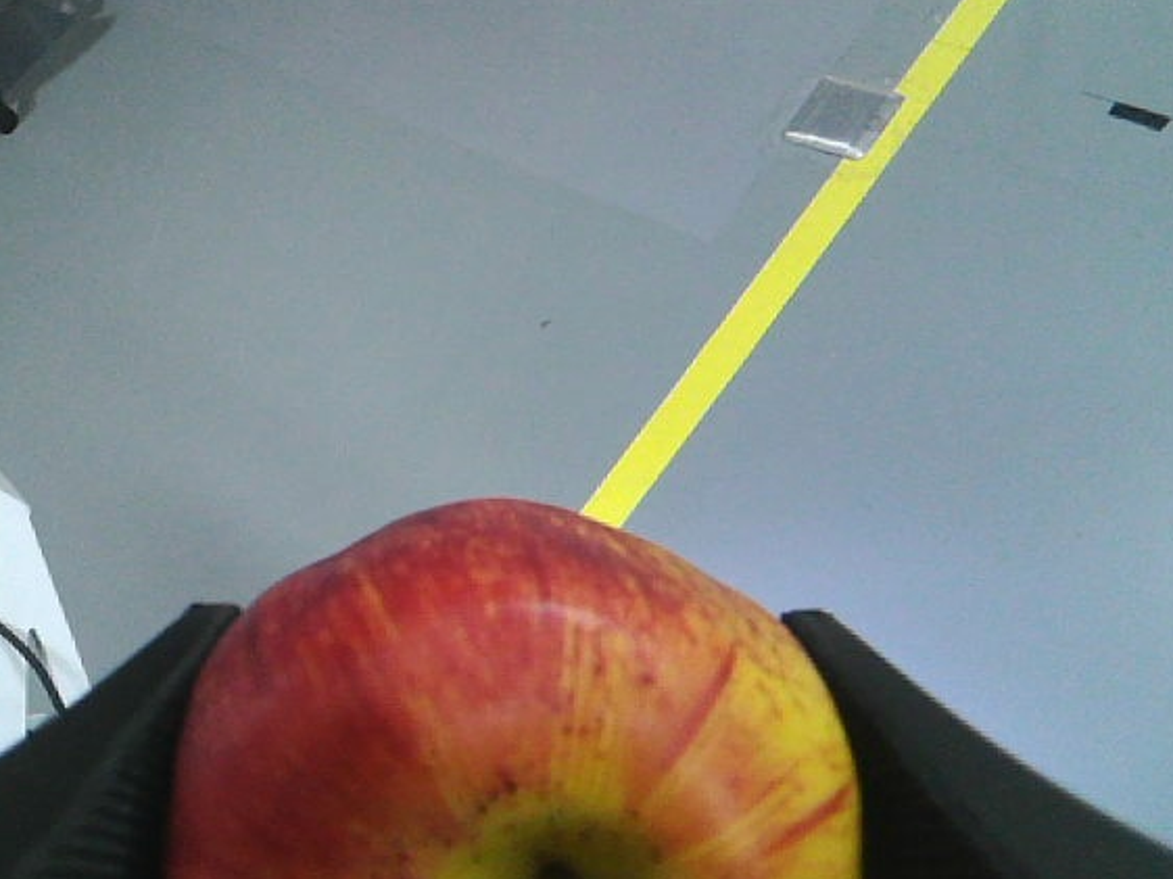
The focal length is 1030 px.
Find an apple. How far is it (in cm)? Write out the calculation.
Pixel: (497, 733)
Opposite edges: (182, 728), (842, 728)
Size in the image = 842 − 182 = 660 px
Real size ≈ 6.3 cm
Depth = focal length × real size ÷ size in the image = 1030 × 6.3 ÷ 660 = 9.8 cm
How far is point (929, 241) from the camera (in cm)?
128.0
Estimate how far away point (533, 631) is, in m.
0.095
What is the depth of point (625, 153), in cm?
152.3
